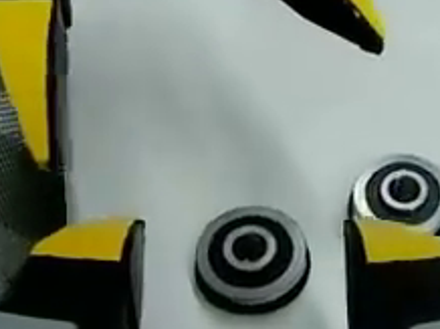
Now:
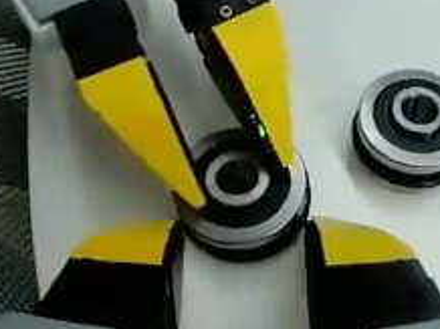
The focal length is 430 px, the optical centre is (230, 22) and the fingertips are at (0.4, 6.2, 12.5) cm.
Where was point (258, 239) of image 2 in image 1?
[269, 296]
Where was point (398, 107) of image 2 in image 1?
[386, 189]
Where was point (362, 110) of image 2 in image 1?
[355, 191]
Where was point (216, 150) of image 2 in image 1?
[233, 224]
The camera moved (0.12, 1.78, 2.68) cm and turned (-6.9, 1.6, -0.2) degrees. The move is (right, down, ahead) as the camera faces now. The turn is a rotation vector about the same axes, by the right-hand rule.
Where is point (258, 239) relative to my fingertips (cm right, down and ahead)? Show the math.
Match in image 1: (269, 296)
Lens distortion: too large to triangulate
Estimated depth ≈ 10.9 cm
Right of the camera ≈ 0.8 cm
Down from the camera ≈ 6.1 cm
Offset = (right, down, depth) − fingertips = (0.8, 6.1, 10.9) − (0.4, 6.2, 12.5) = (0.4, -0.1, -1.6) cm
Between the fingers? yes
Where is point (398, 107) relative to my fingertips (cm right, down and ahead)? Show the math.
Match in image 1: (386, 189)
Lens distortion: too large to triangulate
Estimated depth ≈ 13.1 cm
Right of the camera ≈ 5.5 cm
Down from the camera ≈ 2.8 cm
Offset = (right, down, depth) − fingertips = (5.5, 2.8, 13.1) − (0.4, 6.2, 12.5) = (5.1, -3.4, 0.6) cm
Between the fingers? no
